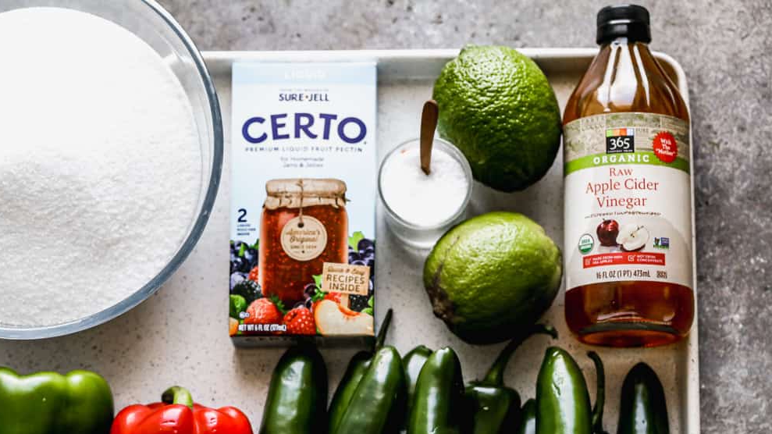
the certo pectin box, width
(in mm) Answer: 73
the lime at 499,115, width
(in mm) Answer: 58
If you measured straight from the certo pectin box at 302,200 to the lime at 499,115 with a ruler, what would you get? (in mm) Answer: 110
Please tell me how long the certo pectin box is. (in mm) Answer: 142
